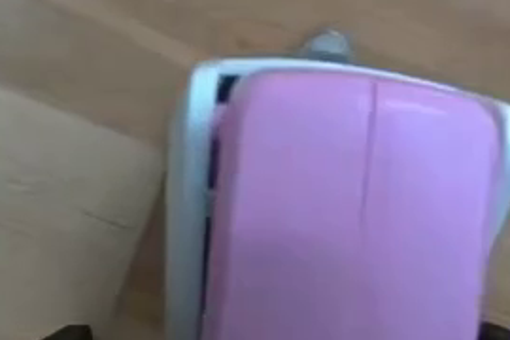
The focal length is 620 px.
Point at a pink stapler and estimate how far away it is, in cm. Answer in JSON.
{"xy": [344, 178], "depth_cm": 6.2}
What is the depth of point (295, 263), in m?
0.063
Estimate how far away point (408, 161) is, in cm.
6.2
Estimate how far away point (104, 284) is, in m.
0.116
